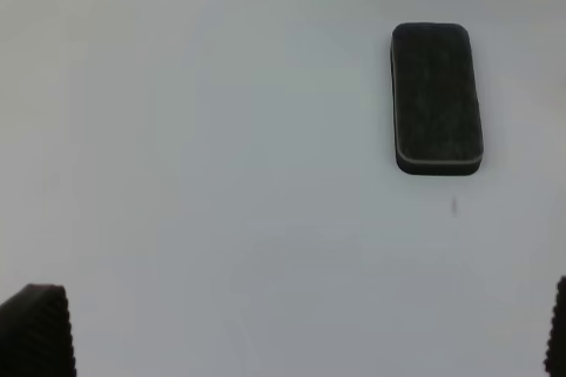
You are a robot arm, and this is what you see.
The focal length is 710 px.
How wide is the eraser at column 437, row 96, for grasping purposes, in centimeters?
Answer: Just about 5.1 cm.
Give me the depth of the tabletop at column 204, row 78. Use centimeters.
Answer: Around 47.2 cm.
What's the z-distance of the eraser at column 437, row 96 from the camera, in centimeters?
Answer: Its depth is about 43.9 cm.
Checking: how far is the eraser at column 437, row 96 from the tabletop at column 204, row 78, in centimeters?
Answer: Estimated: 15.2 cm.
